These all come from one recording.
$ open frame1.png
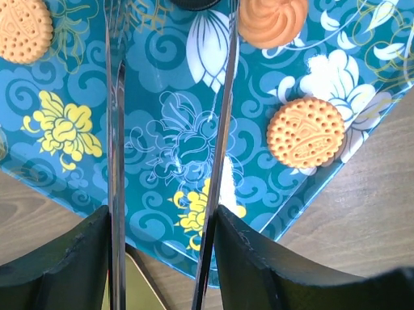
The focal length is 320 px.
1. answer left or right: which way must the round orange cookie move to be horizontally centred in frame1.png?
left
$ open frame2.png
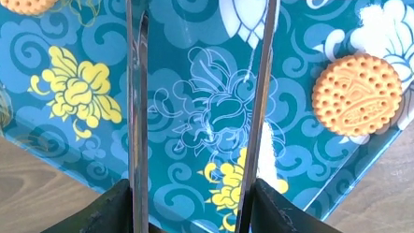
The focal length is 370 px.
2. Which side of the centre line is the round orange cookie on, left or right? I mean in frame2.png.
right
